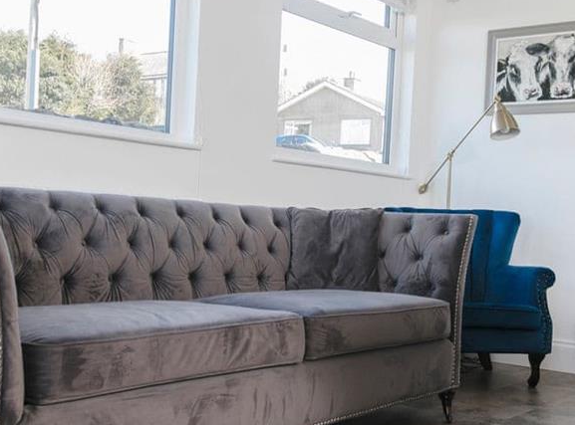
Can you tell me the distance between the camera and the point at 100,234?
9.11 ft

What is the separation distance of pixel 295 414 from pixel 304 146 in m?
2.28

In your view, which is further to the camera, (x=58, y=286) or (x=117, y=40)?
(x=117, y=40)

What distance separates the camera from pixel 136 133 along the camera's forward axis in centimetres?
350

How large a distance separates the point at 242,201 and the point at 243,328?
67.7 inches

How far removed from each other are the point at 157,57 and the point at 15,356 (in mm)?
2190

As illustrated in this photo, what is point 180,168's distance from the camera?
369 centimetres

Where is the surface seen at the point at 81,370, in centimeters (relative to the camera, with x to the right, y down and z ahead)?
(-46, 35, 190)

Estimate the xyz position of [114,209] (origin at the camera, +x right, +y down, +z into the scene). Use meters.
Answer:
(-0.58, -0.01, 2.86)

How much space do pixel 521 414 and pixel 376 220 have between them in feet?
3.25

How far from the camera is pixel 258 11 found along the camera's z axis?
160 inches

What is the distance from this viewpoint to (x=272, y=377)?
95.6 inches

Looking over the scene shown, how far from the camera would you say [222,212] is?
3293 millimetres

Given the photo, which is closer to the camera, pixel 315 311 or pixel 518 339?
pixel 315 311

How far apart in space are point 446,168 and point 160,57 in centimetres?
215

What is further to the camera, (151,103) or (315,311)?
(151,103)

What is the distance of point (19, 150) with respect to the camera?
3.08 meters

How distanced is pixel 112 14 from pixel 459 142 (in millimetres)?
2279

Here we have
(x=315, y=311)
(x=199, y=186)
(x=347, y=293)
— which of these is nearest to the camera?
(x=315, y=311)

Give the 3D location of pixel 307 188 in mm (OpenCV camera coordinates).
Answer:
(105, -123, 4417)

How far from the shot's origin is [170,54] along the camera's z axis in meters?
3.80

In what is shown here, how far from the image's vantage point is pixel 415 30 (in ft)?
17.2

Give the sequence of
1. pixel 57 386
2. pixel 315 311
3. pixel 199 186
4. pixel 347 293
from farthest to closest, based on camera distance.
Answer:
pixel 199 186 > pixel 347 293 > pixel 315 311 > pixel 57 386
